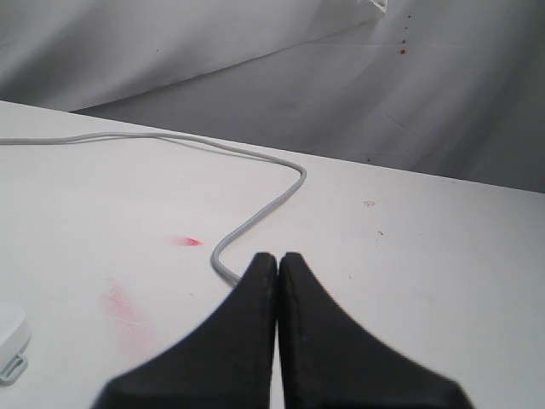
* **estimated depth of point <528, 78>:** 79 centimetres
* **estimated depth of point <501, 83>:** 80 centimetres
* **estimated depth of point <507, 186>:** 89 centimetres
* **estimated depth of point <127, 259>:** 40 centimetres
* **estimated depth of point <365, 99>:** 87 centimetres
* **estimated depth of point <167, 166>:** 58 centimetres
